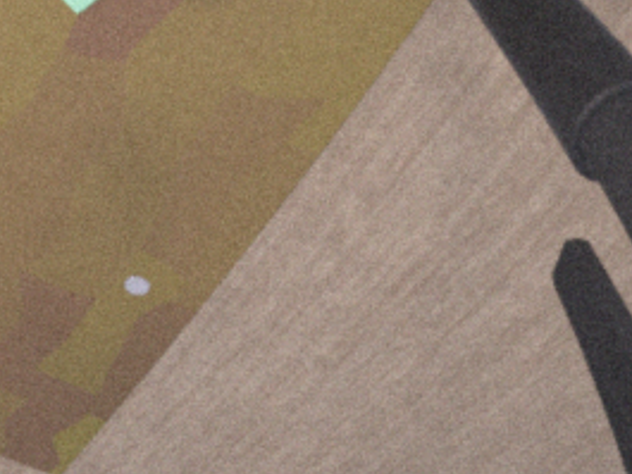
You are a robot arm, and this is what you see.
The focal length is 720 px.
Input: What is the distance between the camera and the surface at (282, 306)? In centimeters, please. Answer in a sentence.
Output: Measured from the camera, the surface at (282, 306) is 185.6 centimeters away.
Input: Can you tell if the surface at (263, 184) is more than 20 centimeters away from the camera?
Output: yes
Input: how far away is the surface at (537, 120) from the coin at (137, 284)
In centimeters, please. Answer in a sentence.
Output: Going straight from the coin at (137, 284) to the surface at (537, 120) covers 118.5 centimeters.
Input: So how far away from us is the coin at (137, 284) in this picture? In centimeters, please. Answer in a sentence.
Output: The coin at (137, 284) sits 58.1 centimeters from the camera.
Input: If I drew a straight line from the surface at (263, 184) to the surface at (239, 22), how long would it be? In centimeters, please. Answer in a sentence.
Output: distance from the surface at (263, 184) to the surface at (239, 22) is roughly 13.0 centimeters
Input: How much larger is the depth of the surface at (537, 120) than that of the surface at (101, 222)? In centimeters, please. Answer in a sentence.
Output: Behind the surface at (101, 222), at a greater camera distance, sits the surface at (537, 120), by 99.8 centimeters.
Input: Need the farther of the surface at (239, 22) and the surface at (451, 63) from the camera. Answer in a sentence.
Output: Depth comparison of the surface at (239, 22) and the surface at (451, 63): the farther is the surface at (451, 63).
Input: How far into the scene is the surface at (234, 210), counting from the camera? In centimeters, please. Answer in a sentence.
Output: Looking through the camera, the surface at (234, 210) is about 53.8 centimeters away.
